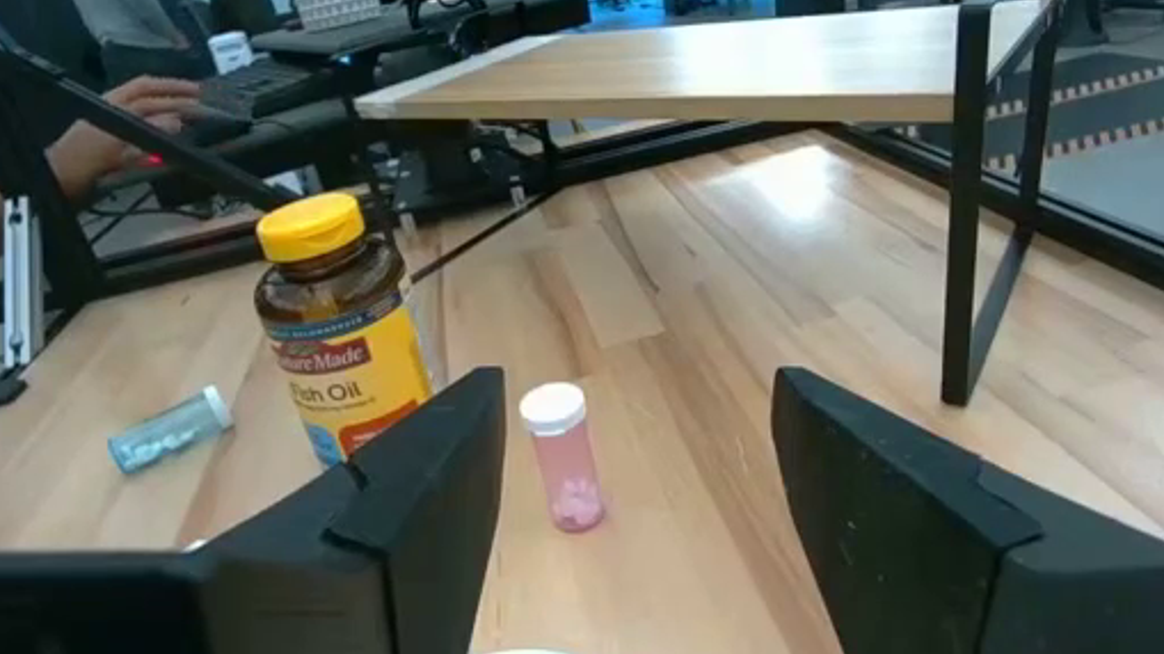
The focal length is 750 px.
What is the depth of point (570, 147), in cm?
76.2
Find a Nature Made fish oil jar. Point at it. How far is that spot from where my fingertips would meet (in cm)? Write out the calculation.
Where the fingertips would meet: at (649, 392), depth ≈ 10.9 cm
Nature Made fish oil jar: at (332, 286), depth ≈ 31.7 cm
Forward = object depth − fingertip depth = 31.7 − 10.9 = 20.8 cm
Right of the fingertips ≈ -11.5 cm
Down from the fingertips ≈ -0.9 cm
Total distance = √(forward² + right² + down²) = √(20.8² + (-11.5)² + (-0.9)²) = 23.8 cm
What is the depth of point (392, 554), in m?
0.060
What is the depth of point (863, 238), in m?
0.509
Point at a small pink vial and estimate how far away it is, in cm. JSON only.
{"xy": [554, 410], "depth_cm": 29.3}
